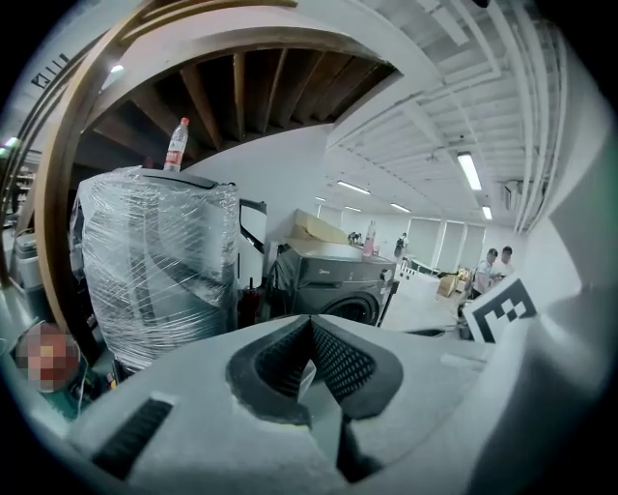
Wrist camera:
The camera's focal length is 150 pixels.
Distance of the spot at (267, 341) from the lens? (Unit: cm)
roughly 7.3 cm
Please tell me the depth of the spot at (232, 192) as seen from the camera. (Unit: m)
roughly 0.516 m
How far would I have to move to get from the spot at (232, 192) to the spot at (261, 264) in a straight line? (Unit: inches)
roughly 38.6 in
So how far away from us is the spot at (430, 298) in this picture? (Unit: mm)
roughly 2832 mm
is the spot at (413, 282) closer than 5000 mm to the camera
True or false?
true
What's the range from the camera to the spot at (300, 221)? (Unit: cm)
roughly 163.7 cm
